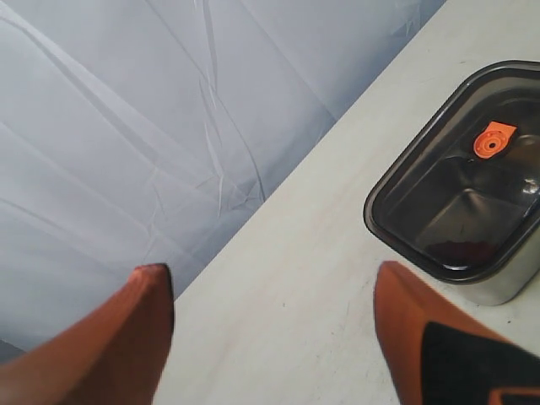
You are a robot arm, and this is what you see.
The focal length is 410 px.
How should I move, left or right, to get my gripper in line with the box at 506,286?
Right, as far as I can tell.
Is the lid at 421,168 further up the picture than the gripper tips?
Yes.
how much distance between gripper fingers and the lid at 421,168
About 36 cm.
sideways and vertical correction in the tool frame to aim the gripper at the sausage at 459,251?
Go 17 cm to the right and 12 cm down.
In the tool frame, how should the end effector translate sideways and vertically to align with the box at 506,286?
The sideways and vertical offset from the gripper's axis to the box at 506,286 is 18 cm to the right and 12 cm down.
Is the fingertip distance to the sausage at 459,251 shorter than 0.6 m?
Yes
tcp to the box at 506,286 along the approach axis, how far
About 18 cm along the axis.
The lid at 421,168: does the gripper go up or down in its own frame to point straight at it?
In the gripper's frame, pointing straight at the lid at 421,168 requires the gripper to move down.
